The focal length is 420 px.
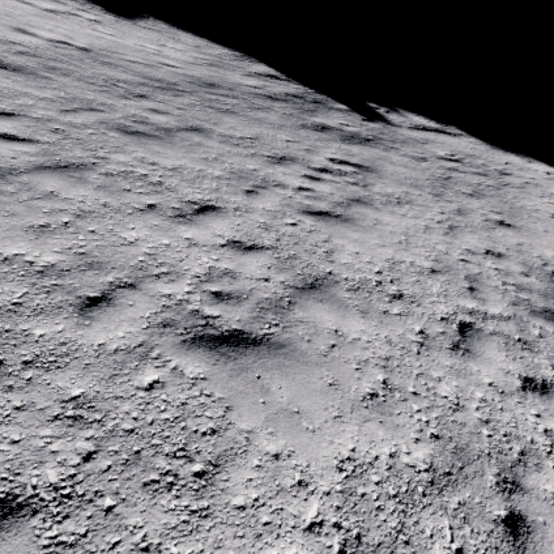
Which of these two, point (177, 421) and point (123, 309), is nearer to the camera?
point (177, 421)

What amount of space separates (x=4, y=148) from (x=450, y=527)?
710cm

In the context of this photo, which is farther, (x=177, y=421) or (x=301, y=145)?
(x=301, y=145)

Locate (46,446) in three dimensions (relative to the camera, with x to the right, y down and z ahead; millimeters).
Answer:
(-1576, 1140, 2835)

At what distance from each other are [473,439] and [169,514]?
3.02 metres

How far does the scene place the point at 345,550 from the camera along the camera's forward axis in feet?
9.86

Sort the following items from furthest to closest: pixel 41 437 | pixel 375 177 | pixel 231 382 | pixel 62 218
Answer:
pixel 375 177 → pixel 62 218 → pixel 231 382 → pixel 41 437

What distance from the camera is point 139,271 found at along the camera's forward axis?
4.67 m

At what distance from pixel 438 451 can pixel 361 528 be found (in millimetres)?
1235

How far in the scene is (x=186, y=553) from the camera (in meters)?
2.64

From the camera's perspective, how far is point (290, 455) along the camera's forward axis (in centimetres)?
345

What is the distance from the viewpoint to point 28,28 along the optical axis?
12.6 meters

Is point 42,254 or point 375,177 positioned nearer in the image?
point 42,254

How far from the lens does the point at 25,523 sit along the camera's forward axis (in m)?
2.46

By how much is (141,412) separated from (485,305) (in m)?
5.66

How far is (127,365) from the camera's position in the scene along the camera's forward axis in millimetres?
3592

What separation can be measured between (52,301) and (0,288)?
48cm

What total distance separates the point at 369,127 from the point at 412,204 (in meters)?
6.69

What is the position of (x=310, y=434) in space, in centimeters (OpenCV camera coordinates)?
(27, 132, 368)

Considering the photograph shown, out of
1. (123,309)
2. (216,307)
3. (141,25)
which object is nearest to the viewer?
(123,309)

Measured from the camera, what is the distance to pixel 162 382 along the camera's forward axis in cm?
358

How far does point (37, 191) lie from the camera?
208 inches

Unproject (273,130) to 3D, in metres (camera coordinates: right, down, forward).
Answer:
(-0.12, -4.18, 11.54)
